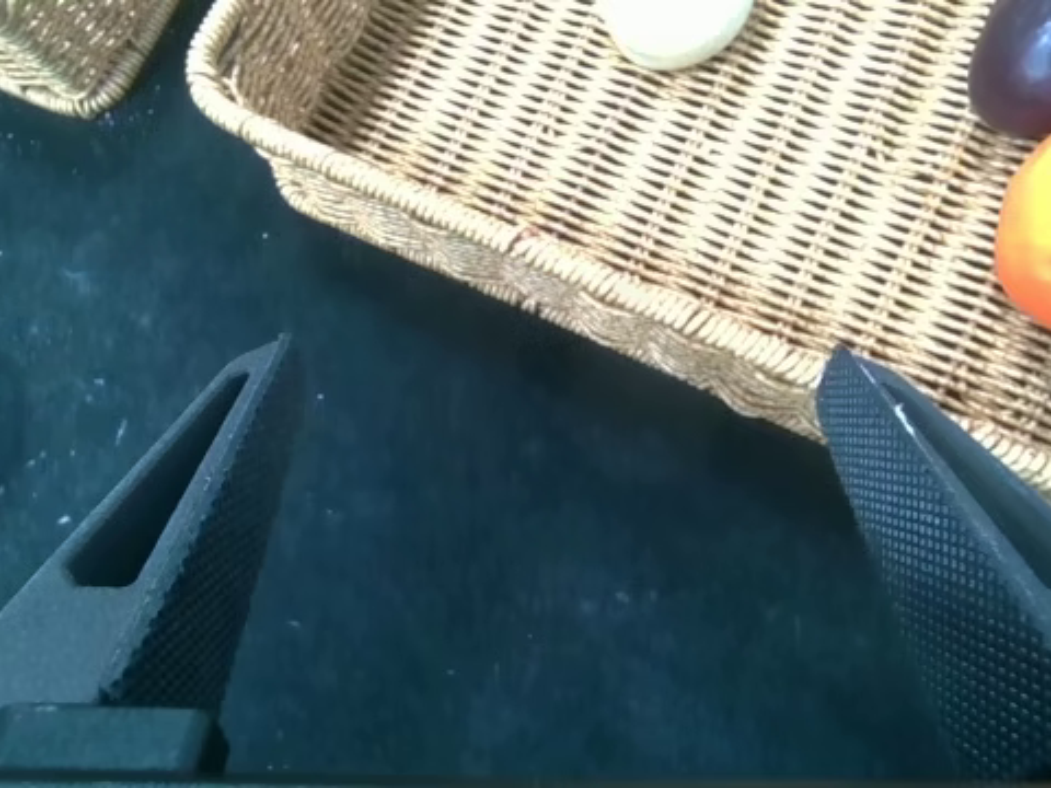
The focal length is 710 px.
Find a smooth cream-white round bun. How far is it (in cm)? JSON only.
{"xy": [671, 33], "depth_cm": 25.6}
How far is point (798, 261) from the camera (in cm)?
25.4
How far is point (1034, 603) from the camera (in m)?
0.072
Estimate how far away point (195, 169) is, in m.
0.307
